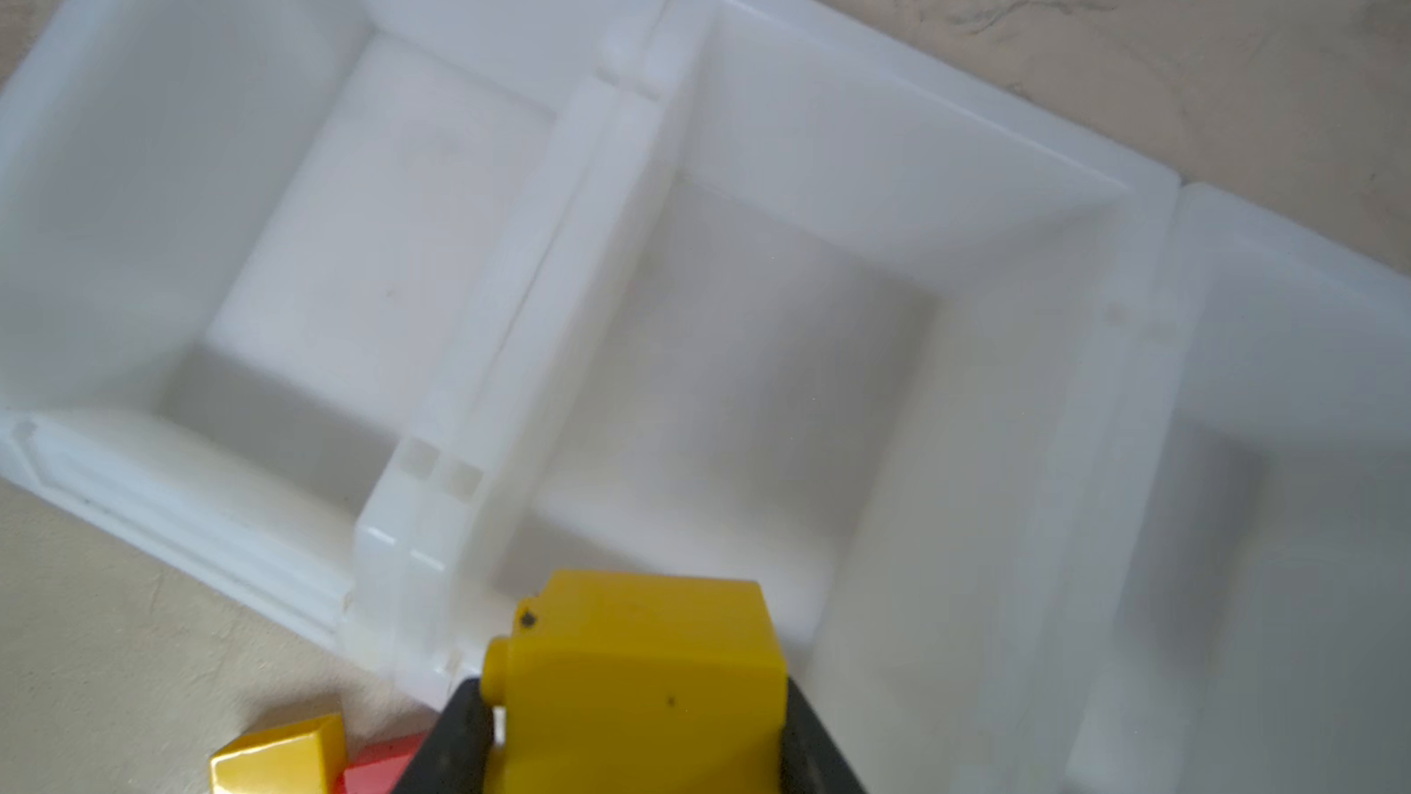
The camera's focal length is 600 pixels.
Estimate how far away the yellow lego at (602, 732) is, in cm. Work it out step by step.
Actual size ≈ 3.7 cm
Edge pixels: (505, 726), (779, 745)
Apparent size = √((779 - 505)² + (745 - 726)²) = 275 px
Distance = focal length · actual size / apparent size = 600 · 3.7 / 275 = 8.1 cm
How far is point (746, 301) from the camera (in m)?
0.204
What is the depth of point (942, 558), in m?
0.143
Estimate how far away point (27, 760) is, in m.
0.181
